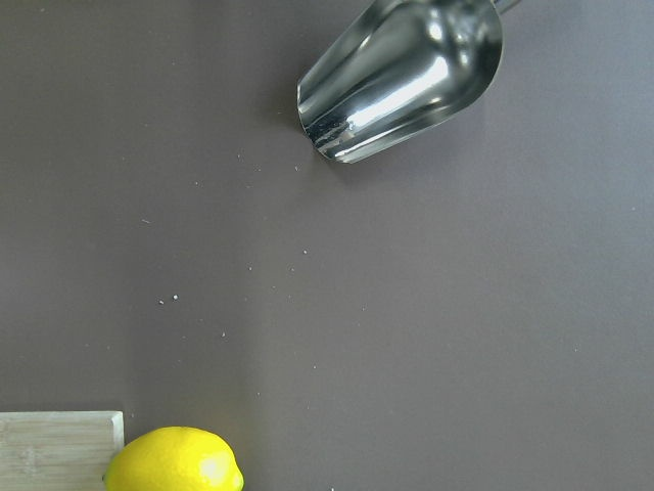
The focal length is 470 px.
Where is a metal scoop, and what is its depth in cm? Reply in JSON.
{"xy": [404, 77], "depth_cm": 33.4}
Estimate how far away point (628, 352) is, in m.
0.365
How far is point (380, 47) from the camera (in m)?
0.331
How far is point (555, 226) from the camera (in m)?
0.362
